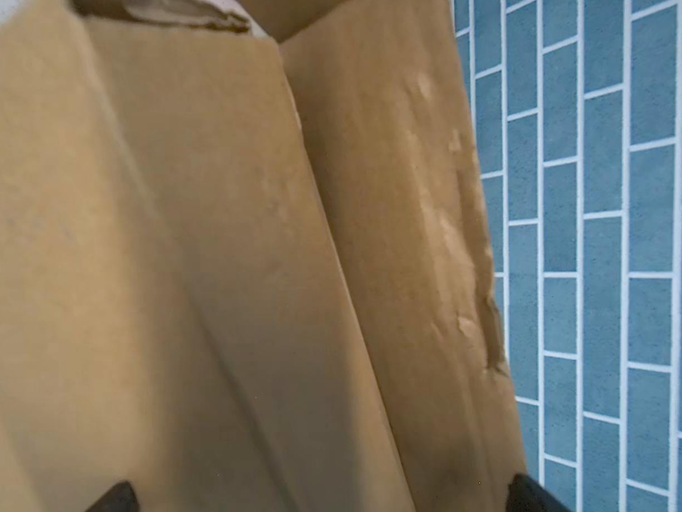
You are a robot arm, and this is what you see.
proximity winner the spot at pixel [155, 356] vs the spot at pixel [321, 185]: spot at pixel [155, 356]
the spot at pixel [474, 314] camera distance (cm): 9.4
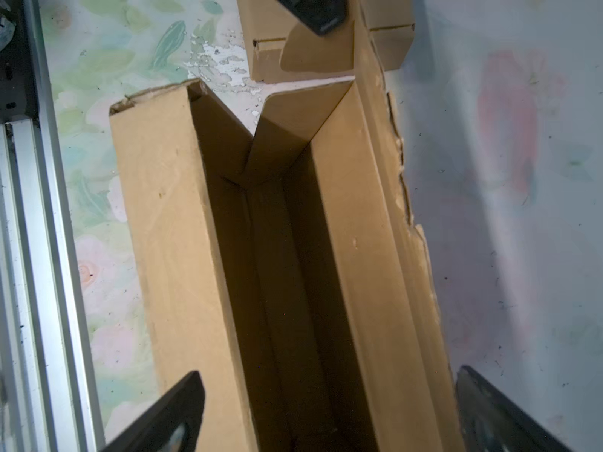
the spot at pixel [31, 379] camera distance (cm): 29.5
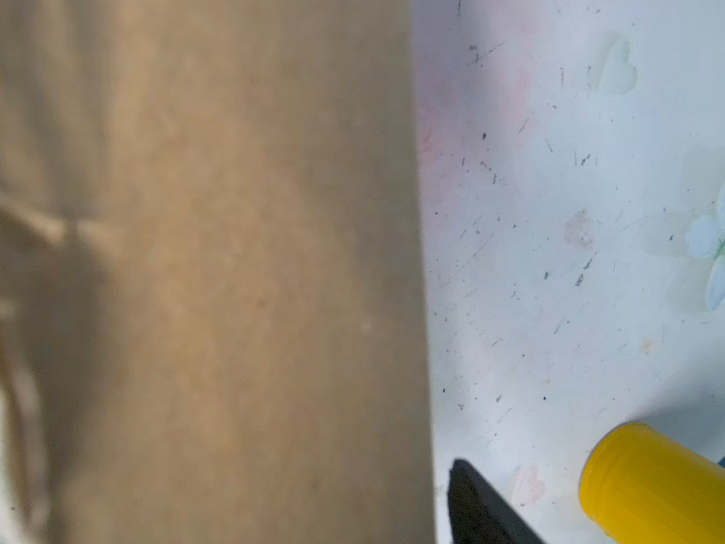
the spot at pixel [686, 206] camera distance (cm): 34.4
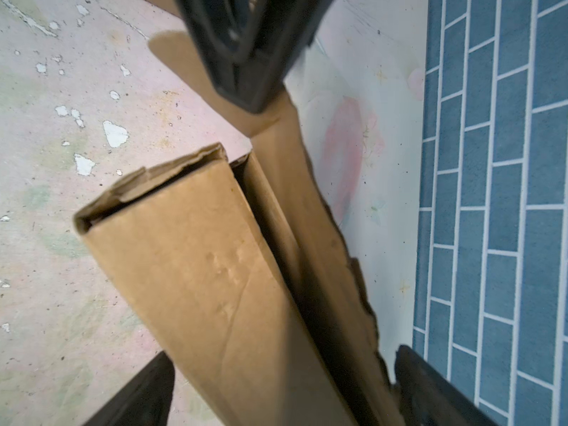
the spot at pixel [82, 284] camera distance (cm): 20.0
